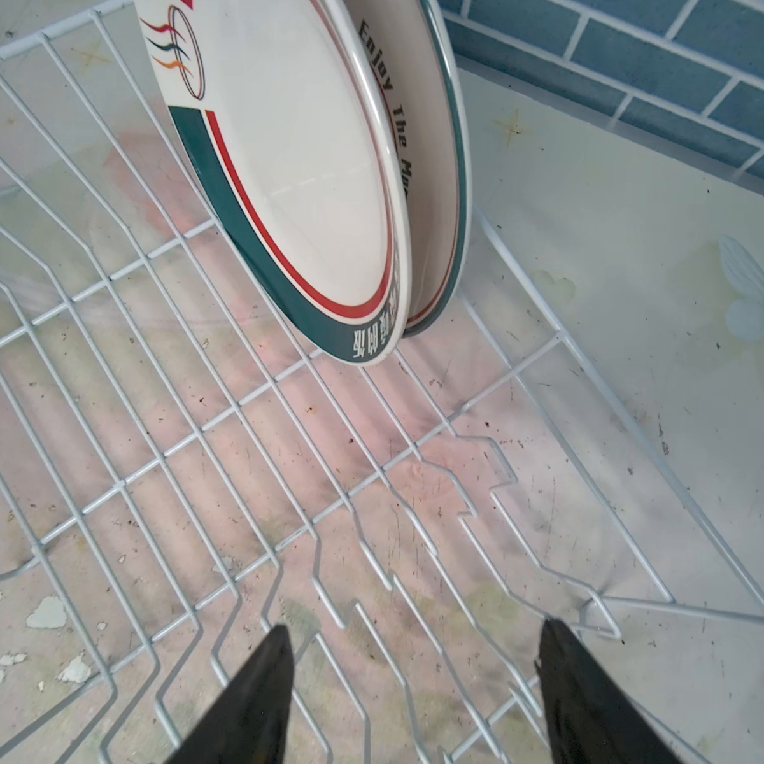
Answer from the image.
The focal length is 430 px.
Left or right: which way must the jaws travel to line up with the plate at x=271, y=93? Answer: Left
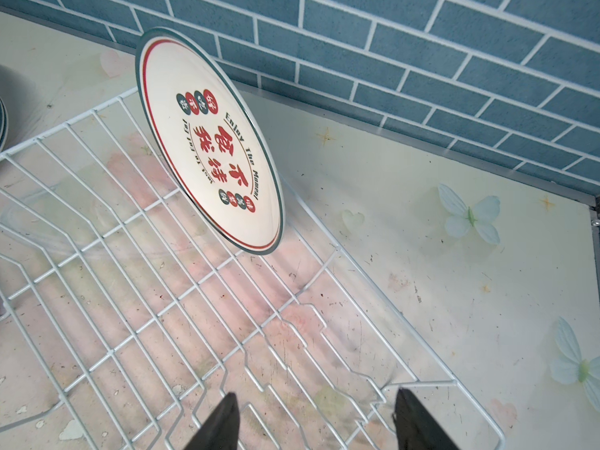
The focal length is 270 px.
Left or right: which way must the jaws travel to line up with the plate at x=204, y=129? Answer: Left
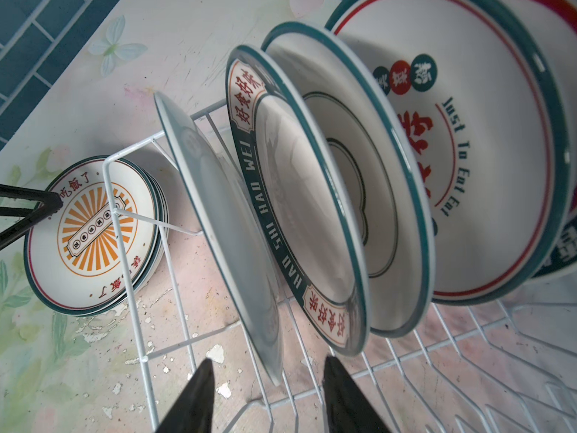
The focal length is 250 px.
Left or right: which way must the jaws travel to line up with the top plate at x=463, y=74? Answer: Right
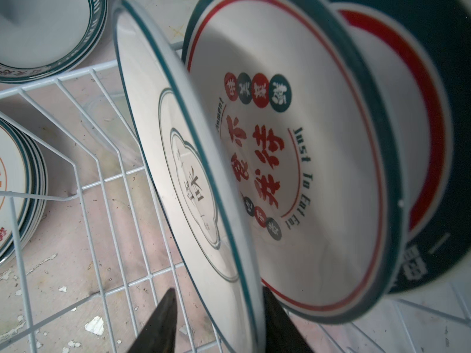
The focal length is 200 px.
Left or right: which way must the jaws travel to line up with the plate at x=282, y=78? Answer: Right
